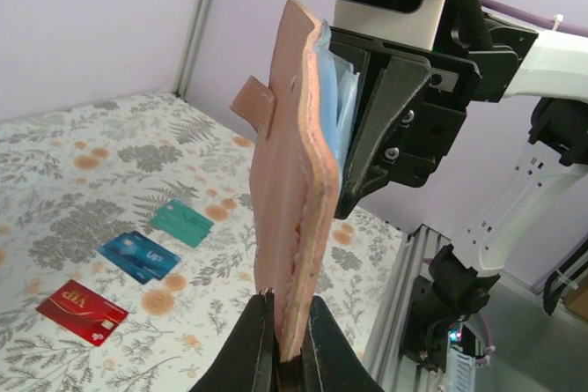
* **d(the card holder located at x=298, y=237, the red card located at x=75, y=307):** 0.46 m
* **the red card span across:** 0.05 m
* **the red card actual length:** 0.08 m
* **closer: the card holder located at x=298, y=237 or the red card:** the card holder
